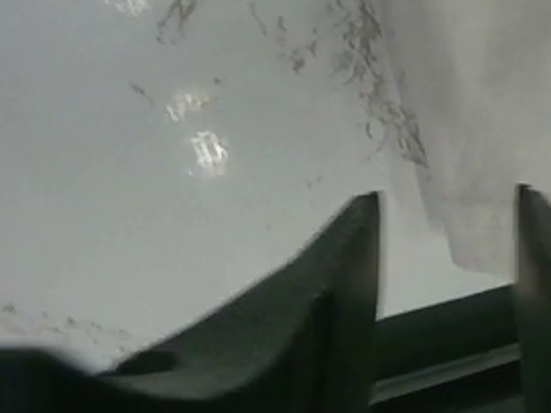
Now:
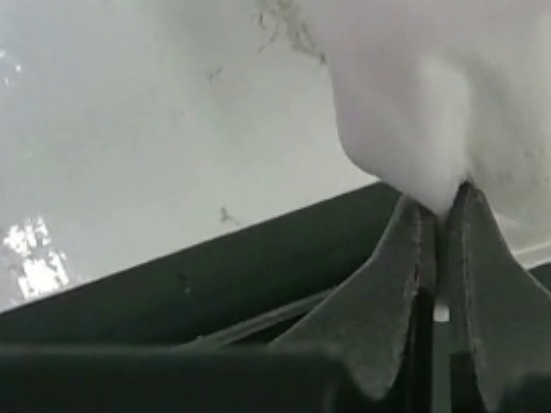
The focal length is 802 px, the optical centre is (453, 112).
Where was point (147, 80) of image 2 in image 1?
[241, 188]
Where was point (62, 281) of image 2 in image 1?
hidden
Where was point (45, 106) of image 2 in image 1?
[135, 213]
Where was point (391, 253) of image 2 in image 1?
on the gripper
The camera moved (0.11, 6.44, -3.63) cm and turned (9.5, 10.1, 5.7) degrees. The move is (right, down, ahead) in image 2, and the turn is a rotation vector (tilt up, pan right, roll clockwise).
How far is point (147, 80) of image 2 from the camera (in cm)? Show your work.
Same point in image 1: (241, 188)
Lens distortion: small
With the camera's turn undone = (241, 188) rotated by (-9.5, -10.1, -5.7) degrees = (87, 366)
Disparity in y = 366 - 80 = 286 px
Pixels from centre = 366 - 112 = 254 px
Depth = (focal length * move down - pixels from centre * move ahead) / disparity = (802 * 6.44 - 254 * (-3.63)) / 286 = (5164.88 - (-922.02)) / 286 = 6086.9 / 286 = 21.3 cm
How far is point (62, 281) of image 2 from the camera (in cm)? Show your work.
Same point in image 1: hidden, so can't triangulate
Depth ~ 21.5 cm
